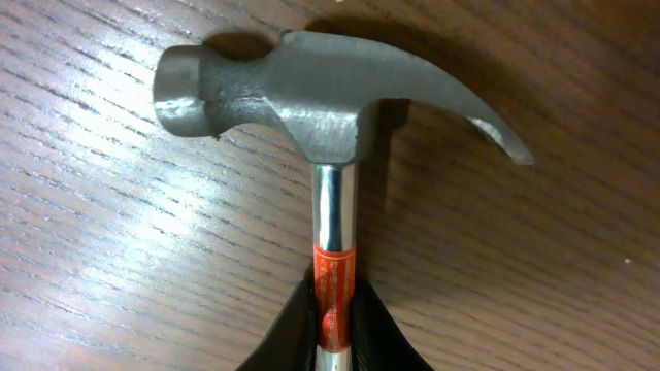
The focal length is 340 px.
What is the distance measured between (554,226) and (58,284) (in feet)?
0.470

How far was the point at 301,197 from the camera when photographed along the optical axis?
83 millimetres

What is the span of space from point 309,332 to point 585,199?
0.233 ft

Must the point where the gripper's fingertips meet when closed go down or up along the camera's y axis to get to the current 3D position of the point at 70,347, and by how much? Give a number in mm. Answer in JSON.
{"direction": "down", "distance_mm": 24}

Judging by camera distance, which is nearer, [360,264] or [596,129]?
[596,129]

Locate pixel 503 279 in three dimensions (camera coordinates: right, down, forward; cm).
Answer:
(4.9, 2.6, 9.1)

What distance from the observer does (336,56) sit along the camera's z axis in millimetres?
60

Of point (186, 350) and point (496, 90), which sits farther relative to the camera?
point (186, 350)

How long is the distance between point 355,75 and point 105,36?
52 millimetres

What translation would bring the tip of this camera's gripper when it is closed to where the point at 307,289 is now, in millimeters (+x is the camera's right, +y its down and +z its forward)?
(-5, -8, -10)

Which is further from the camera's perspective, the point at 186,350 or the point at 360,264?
the point at 186,350

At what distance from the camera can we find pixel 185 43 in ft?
0.221

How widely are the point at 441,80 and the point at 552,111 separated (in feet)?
0.084

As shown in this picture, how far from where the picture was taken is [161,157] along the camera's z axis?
80mm

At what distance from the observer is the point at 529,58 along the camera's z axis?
65mm

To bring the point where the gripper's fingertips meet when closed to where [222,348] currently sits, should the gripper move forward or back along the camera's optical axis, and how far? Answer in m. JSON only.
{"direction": "forward", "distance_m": 0.018}

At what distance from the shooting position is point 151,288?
3.98 inches

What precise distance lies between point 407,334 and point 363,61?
0.083 m

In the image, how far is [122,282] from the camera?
10.1 centimetres

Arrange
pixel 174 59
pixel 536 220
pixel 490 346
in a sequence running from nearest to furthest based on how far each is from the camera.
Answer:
pixel 174 59 < pixel 536 220 < pixel 490 346

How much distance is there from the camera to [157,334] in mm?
111

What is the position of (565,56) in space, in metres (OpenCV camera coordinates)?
(0.046, -0.025, 0.064)

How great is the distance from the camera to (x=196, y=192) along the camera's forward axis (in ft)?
0.275

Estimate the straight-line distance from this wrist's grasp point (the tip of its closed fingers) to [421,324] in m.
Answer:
0.031

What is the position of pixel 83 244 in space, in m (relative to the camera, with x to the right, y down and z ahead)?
(-0.070, 0.017, 0.095)

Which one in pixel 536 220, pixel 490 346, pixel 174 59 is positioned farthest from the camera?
pixel 490 346

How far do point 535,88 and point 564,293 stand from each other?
0.061 meters
